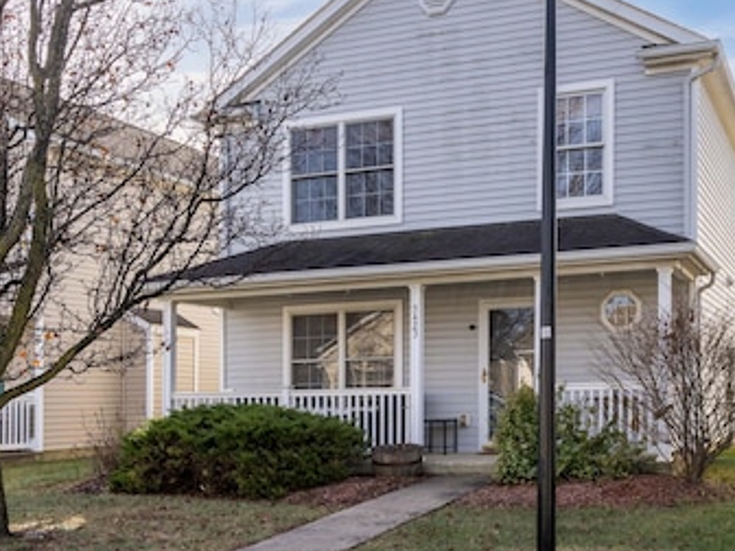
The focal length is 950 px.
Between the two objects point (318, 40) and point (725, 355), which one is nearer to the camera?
point (725, 355)

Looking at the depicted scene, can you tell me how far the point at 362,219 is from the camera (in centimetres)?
1498

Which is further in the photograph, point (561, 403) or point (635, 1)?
point (635, 1)

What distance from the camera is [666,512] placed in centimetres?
876

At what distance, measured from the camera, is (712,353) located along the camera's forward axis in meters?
9.86

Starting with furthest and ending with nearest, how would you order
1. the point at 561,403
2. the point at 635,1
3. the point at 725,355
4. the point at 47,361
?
the point at 47,361
the point at 635,1
the point at 561,403
the point at 725,355

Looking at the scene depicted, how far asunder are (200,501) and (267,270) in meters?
3.89

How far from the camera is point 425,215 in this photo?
47.5ft

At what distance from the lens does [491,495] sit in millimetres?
10355

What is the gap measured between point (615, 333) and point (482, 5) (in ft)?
18.3

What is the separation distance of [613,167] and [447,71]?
302 cm

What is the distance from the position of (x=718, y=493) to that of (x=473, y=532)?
9.94 feet

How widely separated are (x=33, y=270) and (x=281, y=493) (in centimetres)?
395

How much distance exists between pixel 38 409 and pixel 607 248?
1084 centimetres

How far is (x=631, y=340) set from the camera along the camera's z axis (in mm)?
10596

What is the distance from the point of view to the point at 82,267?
18679 millimetres

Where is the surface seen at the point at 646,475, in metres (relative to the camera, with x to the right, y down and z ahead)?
(3.21, 2.31, 10.58)

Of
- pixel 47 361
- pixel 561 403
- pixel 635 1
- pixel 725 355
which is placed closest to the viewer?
pixel 725 355

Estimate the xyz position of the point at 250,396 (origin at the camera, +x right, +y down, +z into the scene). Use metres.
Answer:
(-1.70, 1.79, 14.25)

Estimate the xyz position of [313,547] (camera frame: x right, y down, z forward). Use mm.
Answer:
(-452, 2352, 8232)

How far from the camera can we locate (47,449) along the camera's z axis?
58.0 ft

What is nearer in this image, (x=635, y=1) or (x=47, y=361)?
(x=635, y=1)

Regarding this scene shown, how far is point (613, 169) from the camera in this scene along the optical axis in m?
13.3
